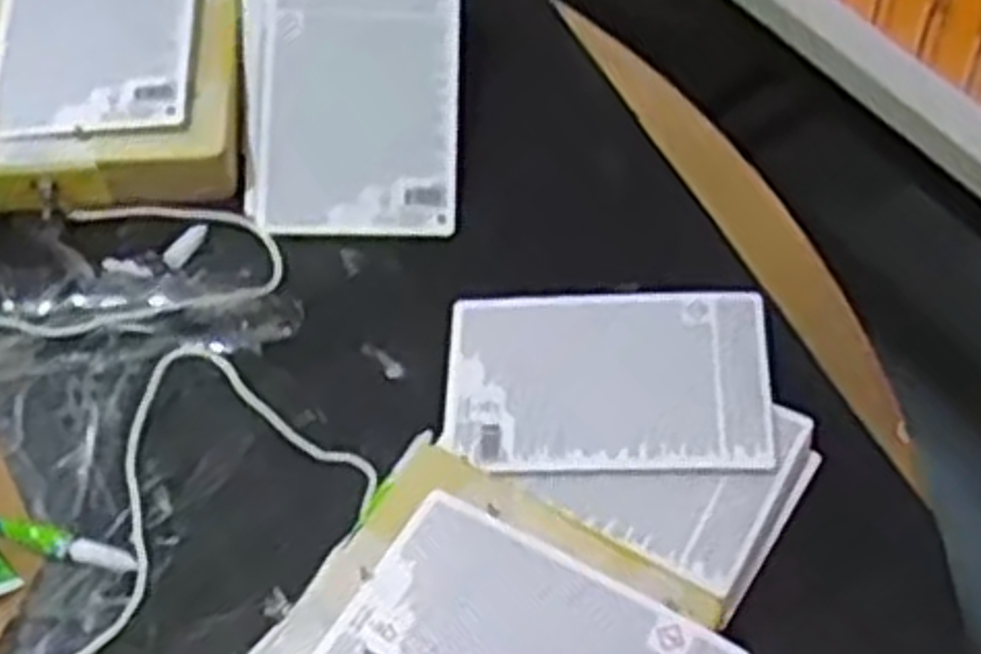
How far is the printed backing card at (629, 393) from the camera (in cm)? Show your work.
Edges: (446, 384), (771, 380)
Physical size ~ 17.3 cm
Size in pixels = sqrt((771 - 446)**2 + (384 - 380)**2) = 325 px
Focal length ~ 1270 px
Depth = focal length * physical size / size in pixels = 1270 * 17.3 / 325 = 67.6 cm
